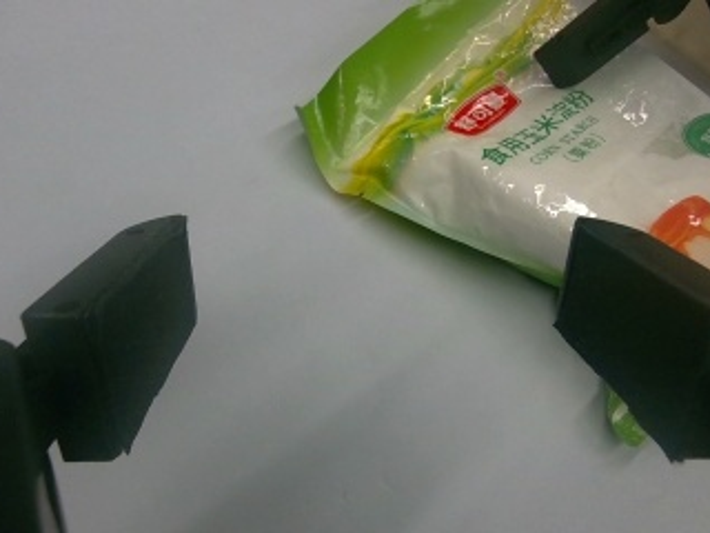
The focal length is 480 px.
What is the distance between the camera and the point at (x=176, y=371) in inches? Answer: 6.3
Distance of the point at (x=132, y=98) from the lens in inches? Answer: 8.8
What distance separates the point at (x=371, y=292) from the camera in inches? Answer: 7.5
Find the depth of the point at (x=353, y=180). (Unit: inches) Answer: 8.1
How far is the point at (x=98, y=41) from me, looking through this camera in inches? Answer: 9.6
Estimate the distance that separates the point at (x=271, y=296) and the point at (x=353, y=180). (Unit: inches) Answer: 2.4
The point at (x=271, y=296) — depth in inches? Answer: 7.1
